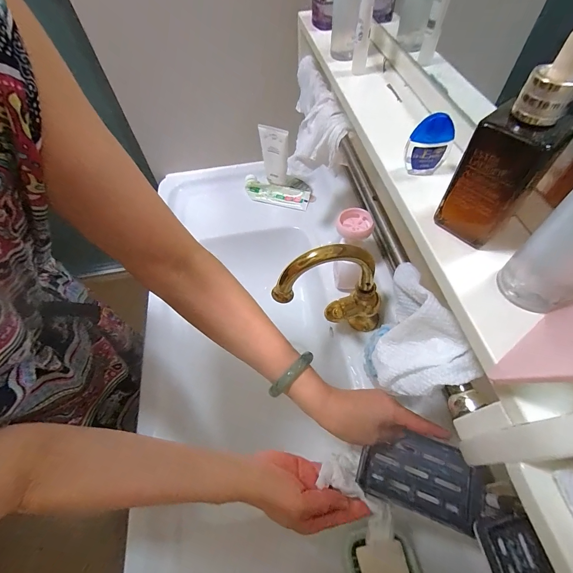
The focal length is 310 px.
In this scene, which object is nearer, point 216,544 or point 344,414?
point 344,414

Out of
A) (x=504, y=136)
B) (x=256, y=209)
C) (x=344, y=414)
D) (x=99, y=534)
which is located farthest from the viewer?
(x=99, y=534)

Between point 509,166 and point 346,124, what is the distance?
321 mm

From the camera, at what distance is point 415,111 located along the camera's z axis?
1.144 ft

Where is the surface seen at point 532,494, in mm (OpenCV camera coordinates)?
(128, 108, 158)

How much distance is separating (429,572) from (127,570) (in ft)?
1.27

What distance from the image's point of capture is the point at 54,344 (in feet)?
1.50

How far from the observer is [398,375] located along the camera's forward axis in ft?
0.97

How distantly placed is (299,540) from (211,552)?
0.12 meters

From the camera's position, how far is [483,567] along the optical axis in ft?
1.21

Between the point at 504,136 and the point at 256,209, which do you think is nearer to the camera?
the point at 504,136

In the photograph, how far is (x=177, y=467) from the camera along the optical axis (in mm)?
336

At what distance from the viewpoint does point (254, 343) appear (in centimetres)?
34.0

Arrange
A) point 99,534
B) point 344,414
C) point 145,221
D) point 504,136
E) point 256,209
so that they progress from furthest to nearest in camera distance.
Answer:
point 99,534, point 256,209, point 344,414, point 145,221, point 504,136

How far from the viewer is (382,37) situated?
1.421 feet

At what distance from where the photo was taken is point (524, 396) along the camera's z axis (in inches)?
6.98

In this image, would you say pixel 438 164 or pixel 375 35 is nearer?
pixel 438 164

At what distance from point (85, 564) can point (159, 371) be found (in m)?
1.22

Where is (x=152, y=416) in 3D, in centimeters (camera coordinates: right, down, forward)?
(-22.2, 21.6, 50.7)

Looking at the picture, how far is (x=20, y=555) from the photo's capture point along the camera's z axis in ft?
3.78

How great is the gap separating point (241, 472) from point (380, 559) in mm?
225

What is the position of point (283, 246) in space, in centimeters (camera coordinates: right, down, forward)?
(-0.8, -10.1, 77.3)

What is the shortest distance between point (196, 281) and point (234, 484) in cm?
22.0
